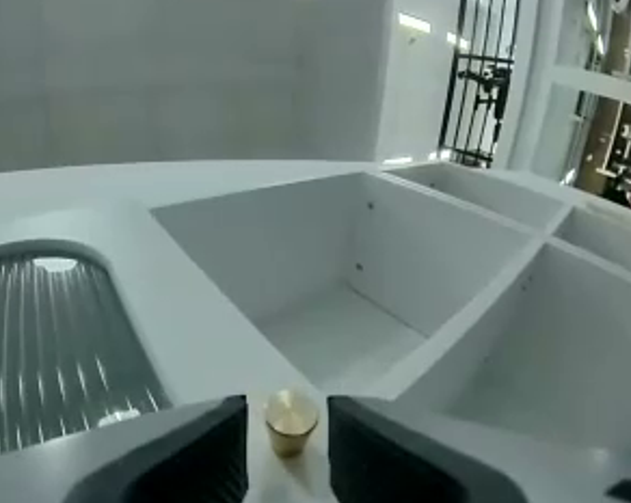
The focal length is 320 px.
[INFO] the point at (277, 93) depth value: 14.8 feet
[INFO] estimated depth of the point at (301, 277): 1.8 feet
[INFO] depth of the point at (284, 102): 15.2 feet
[INFO] the point at (150, 225) depth: 0.9 feet
[INFO] viewer distance to the point at (346, 316): 1.9 feet
[INFO] the point at (560, 46) vs the point at (204, 132) nearer: The point at (560, 46)
